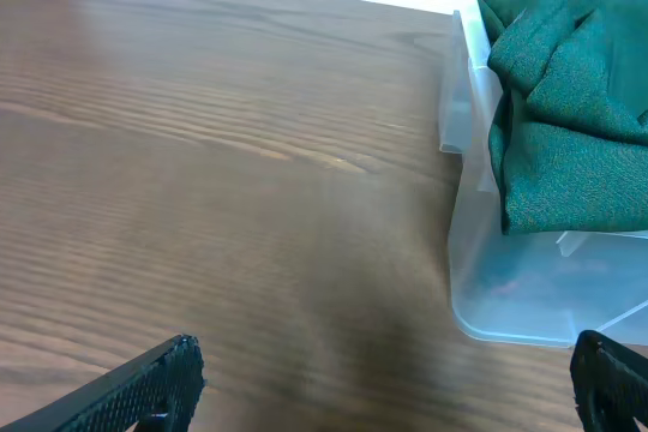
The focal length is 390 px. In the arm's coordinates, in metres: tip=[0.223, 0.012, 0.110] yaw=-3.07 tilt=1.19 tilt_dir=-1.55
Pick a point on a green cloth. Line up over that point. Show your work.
Green cloth: at (616, 108)
Where the gripper would land: below the picture
Offset right in the picture: about 0.060 m
Offset up in the picture: about 0.054 m
Picture right, in the arm's axes = (cos(yaw), sin(yaw)) = (cos(-3.07), sin(-3.07)) = (-0.997, -0.072)
Picture up, in the arm's axes = (-sin(yaw), cos(yaw)) = (0.072, -0.997)
Move = offset right * picture right + offset up * picture up = 0.060 * (-0.997, -0.072) + 0.054 * (0.072, -0.997) = (-0.056, -0.058) m
New position = tip + move = (0.223, 0.012) + (-0.056, -0.058) = (0.167, -0.046) m
Distance to move = sqrt((-0.056)^2 + (-0.058)^2) = 0.081 m
Lined up already (within 0.02 m)? 0.081 >= 0.02, so no
